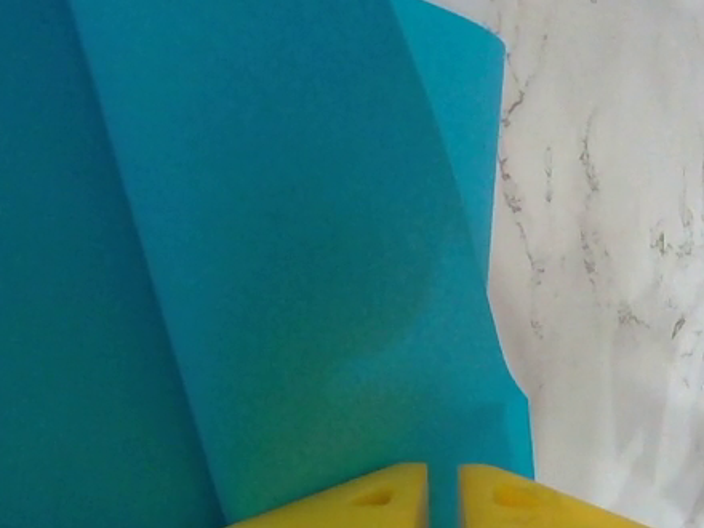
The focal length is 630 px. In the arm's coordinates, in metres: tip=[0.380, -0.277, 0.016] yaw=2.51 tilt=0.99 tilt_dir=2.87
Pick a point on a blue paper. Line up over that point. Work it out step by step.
Blue paper: at (245, 160)
Where the gripper would land: (428, 491)
Gap right in the picture ≈ -0.028 m
Gap up in the picture ≈ 0.050 m
Picture right, in the arm's axes = (cos(yaw), sin(yaw)) = (cos(2.51), sin(2.51)) = (-0.807, 0.590)
Picture up, in the arm's axes = (-sin(yaw), cos(yaw)) = (-0.590, -0.807)
Move = gap right × picture right + gap up × picture up = -0.028 × (-0.807, 0.590) + 0.050 × (-0.590, -0.807) = (-0.007, -0.057) m
Goal = tip + move = (0.380, -0.277) + (-0.007, -0.057) = (0.373, -0.334) m
Distance to move = √((-0.007)² + (-0.057)²) = 0.057 m
Lined up before moving (within 0.02 m)? 0.057 ≥ 0.02, so no
